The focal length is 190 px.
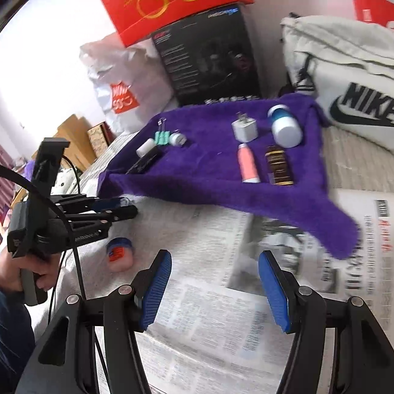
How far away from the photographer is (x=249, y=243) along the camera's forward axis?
0.546 ft

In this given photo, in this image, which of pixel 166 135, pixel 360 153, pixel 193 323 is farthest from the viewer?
pixel 166 135

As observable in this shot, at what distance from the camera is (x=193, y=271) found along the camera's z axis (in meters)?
0.168

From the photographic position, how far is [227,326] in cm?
12.2

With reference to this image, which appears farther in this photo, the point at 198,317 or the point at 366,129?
the point at 366,129

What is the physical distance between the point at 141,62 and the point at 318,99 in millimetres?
378

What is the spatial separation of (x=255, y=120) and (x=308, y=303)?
0.303 metres

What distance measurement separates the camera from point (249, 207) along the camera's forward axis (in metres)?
0.180

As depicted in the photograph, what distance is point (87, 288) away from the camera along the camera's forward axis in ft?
0.635

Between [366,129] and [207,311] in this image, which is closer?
[207,311]

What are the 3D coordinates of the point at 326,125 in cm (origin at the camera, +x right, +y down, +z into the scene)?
(20.5, -12.1, 23.3)

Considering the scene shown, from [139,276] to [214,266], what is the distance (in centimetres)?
9.3

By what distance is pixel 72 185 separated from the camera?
40.85 inches

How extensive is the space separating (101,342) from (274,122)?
0.347 meters

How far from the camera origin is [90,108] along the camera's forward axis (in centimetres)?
70.8

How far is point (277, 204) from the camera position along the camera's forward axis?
155 mm

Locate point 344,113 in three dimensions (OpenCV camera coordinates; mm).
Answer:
(210, -127, 187)
